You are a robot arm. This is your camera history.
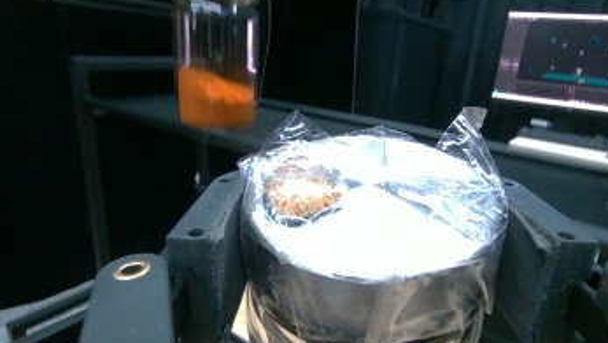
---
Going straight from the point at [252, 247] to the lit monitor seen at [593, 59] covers 1993 mm.
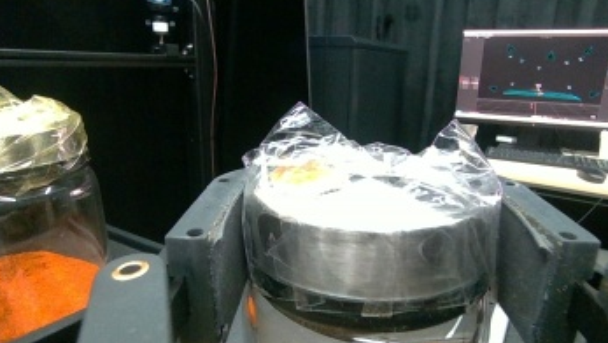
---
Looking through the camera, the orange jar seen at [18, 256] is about 153 mm away.
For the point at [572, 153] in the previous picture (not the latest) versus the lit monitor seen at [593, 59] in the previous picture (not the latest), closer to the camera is the point at [572, 153] in the previous picture (not the latest).
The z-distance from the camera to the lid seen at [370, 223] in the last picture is 71 mm.
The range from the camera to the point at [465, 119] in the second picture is 1767 mm.
